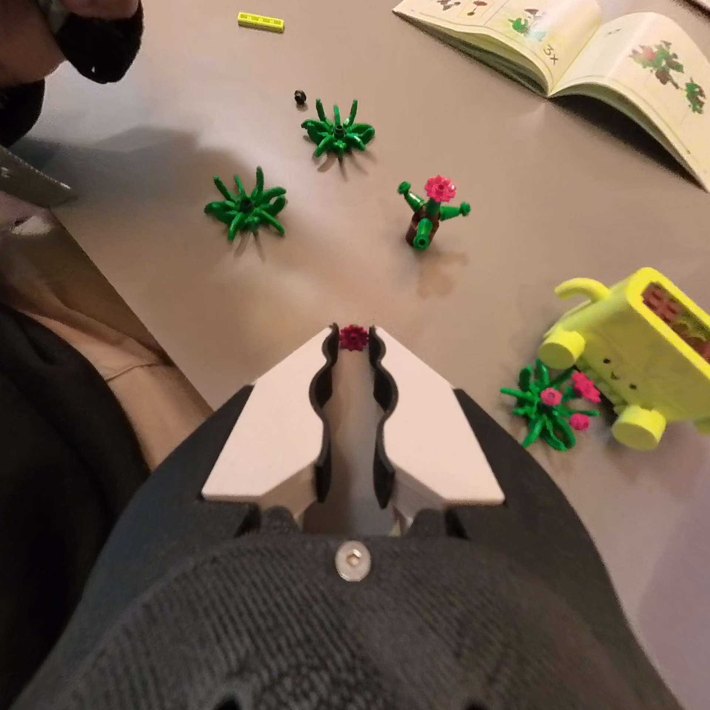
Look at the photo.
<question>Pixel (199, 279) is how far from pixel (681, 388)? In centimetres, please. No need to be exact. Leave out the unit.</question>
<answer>23</answer>
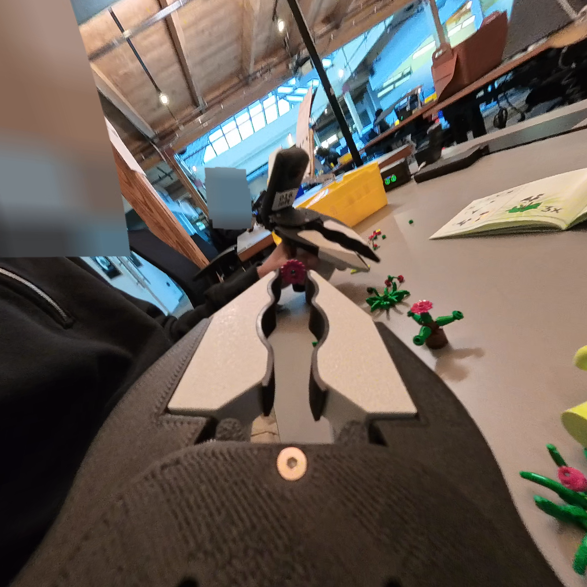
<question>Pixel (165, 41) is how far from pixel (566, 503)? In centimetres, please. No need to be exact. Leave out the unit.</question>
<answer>548</answer>
